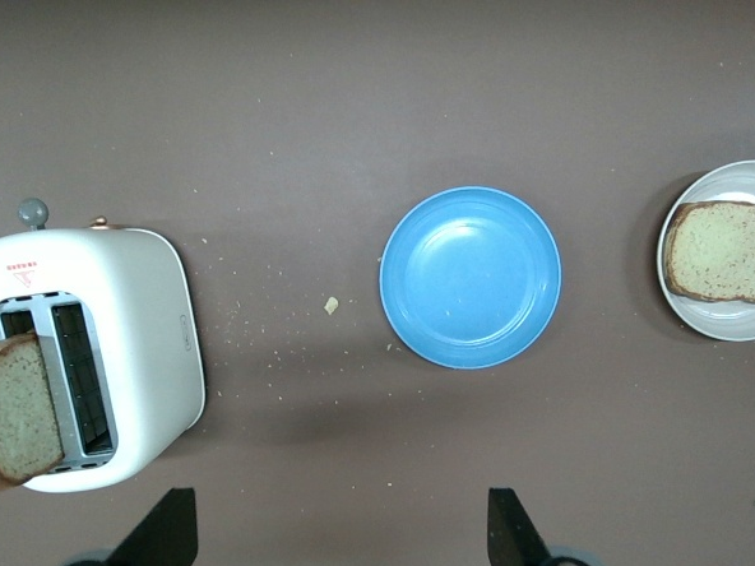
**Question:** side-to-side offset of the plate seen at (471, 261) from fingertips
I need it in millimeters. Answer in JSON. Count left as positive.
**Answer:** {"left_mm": -115}

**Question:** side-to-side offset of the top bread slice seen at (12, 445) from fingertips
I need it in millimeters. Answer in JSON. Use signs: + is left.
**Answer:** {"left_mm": 257}

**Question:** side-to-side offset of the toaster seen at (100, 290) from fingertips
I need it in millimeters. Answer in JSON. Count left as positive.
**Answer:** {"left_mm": 211}

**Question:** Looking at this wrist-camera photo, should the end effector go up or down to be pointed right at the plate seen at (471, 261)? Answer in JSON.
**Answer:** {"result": "up"}

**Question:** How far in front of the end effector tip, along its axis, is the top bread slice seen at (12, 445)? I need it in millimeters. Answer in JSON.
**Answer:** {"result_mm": 191}

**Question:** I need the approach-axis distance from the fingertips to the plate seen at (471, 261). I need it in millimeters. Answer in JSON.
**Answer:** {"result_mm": 392}

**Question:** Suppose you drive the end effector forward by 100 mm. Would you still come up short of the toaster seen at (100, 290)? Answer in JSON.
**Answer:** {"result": true}

